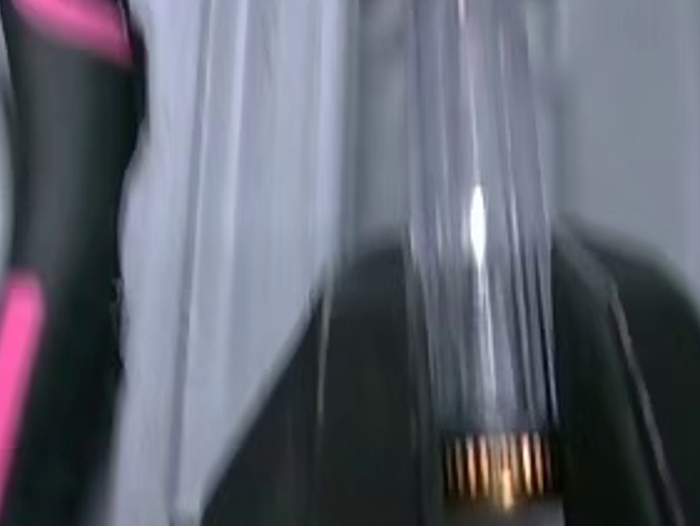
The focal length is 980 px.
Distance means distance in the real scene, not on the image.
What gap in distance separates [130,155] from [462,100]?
1.42 inches

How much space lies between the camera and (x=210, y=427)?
0.099m

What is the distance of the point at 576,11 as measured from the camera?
12.7cm

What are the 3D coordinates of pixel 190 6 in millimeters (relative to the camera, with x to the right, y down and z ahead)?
(-17, -27, 105)

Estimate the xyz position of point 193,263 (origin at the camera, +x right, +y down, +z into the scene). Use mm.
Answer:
(-16, 0, 102)

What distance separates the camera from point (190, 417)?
0.099 meters

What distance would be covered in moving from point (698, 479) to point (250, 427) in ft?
0.100

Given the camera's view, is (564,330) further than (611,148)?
No

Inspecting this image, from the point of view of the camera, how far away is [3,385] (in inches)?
4.06

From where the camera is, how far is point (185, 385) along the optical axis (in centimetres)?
10.1

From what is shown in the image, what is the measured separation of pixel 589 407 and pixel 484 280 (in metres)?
0.024

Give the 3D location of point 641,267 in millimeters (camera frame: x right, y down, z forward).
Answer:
(24, 0, 79)

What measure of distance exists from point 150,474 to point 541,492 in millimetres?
42

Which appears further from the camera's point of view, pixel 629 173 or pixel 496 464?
pixel 629 173

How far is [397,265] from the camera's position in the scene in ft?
0.288

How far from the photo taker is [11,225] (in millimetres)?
108

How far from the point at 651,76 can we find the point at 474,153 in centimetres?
4.0

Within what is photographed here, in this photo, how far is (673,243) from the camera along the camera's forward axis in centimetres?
12.3

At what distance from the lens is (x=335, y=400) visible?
0.067m

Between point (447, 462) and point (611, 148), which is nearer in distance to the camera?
point (447, 462)

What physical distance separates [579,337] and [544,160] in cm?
3.9
